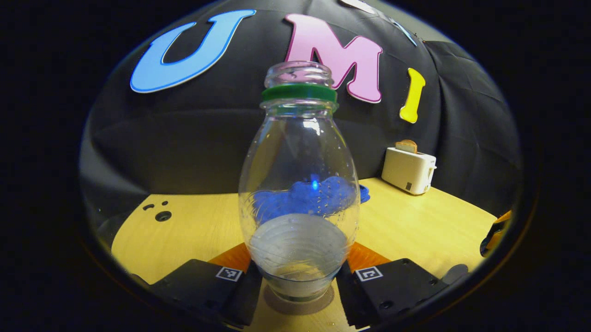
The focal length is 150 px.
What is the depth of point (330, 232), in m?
0.067
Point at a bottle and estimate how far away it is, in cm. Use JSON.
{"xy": [298, 188], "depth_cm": 6.7}
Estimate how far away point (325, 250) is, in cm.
6.7
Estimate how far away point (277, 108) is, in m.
0.069
